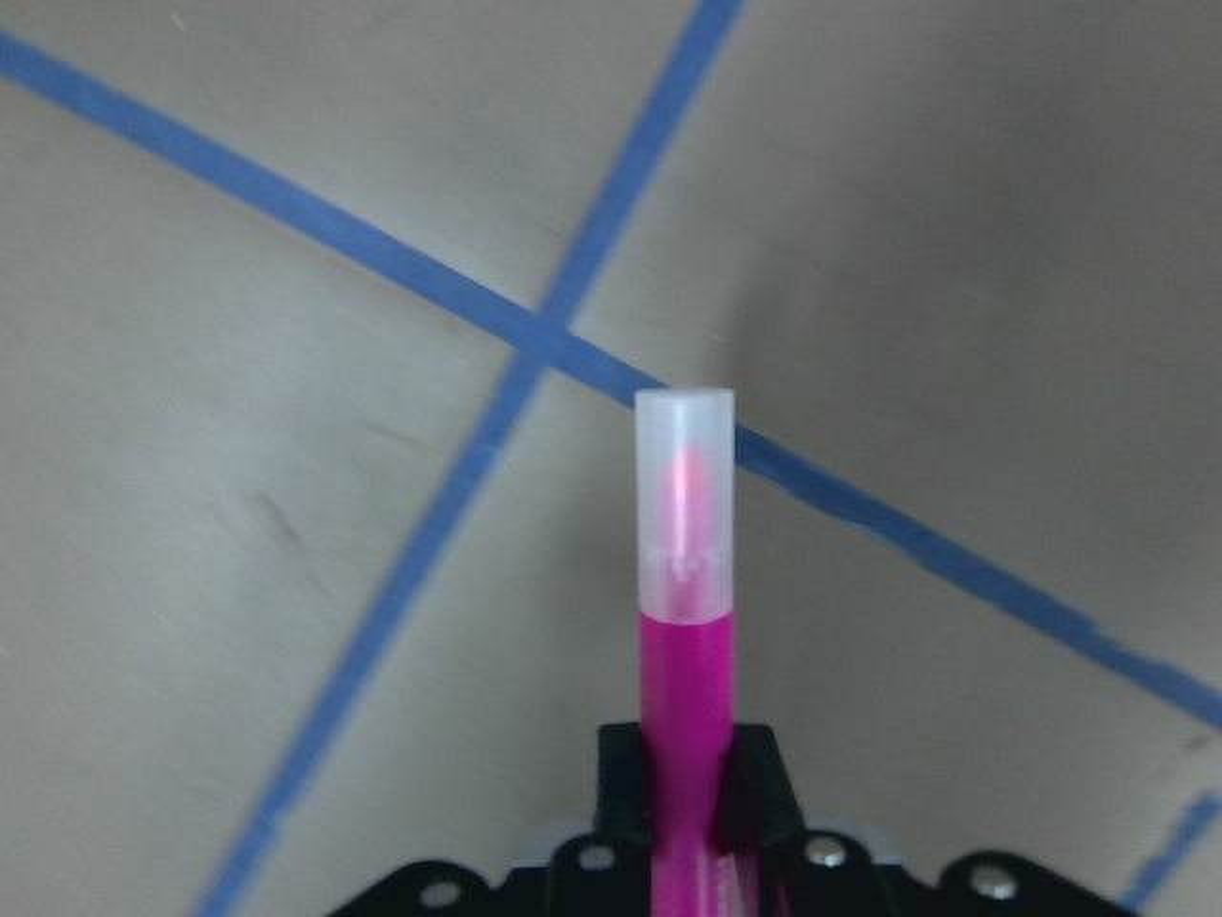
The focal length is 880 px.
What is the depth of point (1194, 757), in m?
0.258
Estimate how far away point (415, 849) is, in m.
0.264
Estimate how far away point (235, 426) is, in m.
0.239
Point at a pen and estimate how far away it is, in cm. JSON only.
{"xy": [684, 428], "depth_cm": 14.1}
